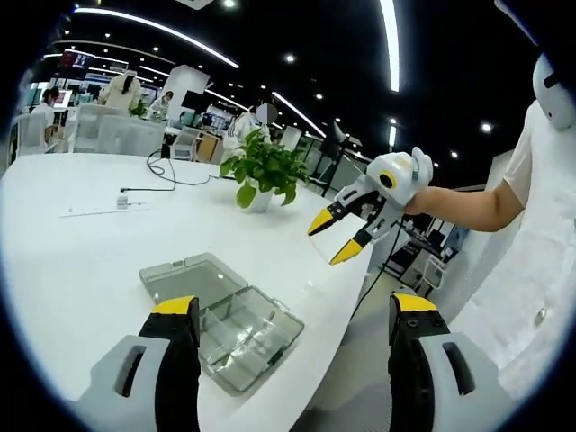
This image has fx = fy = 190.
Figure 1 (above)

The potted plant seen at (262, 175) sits 68.4 cm from the camera.
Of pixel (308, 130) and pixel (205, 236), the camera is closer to pixel (205, 236).
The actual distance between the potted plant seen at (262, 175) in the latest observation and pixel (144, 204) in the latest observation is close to 42.5 cm.
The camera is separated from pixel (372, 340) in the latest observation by 26.8 cm.
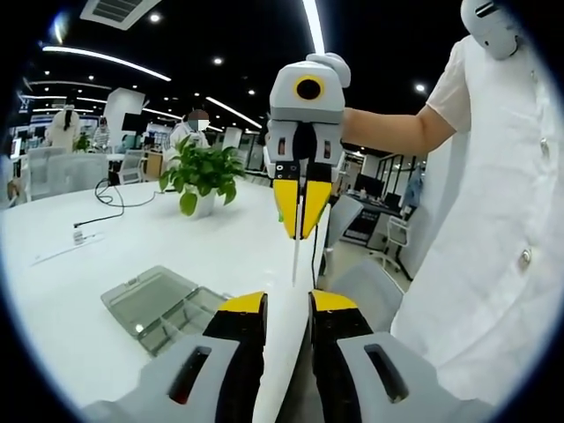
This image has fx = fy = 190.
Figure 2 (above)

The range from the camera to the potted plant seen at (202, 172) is 62.3 cm.
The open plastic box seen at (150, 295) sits 23.4 cm from the camera.
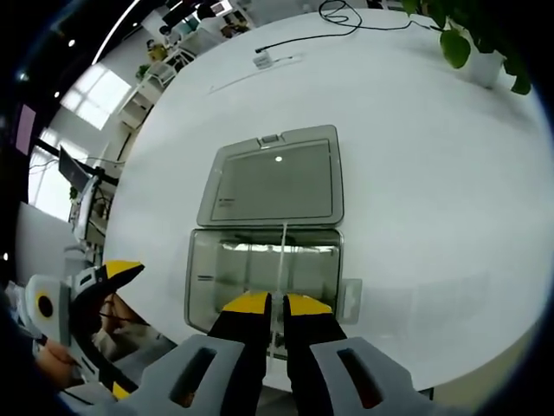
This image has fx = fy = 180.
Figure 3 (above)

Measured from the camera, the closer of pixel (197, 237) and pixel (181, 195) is pixel (197, 237).
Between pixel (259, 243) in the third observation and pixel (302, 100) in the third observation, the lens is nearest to pixel (259, 243) in the third observation.
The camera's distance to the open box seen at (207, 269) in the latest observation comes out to 20.9 cm.
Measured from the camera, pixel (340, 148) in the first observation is 210.2 cm away.
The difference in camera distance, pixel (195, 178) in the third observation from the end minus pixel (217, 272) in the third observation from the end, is 50.7 cm.
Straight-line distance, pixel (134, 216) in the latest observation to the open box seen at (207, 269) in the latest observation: 33.8 cm.
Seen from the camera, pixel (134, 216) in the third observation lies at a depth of 37.4 cm.
